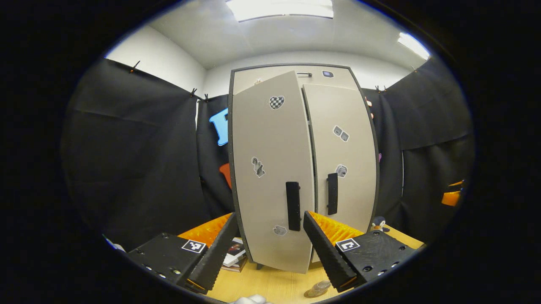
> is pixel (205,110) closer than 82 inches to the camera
yep
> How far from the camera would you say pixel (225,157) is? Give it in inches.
41.0 inches
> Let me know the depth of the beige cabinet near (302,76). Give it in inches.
17.3 inches
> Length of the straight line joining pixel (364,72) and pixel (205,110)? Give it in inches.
81.8 inches
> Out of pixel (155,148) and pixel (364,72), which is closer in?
pixel (155,148)
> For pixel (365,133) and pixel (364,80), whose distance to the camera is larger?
pixel (364,80)
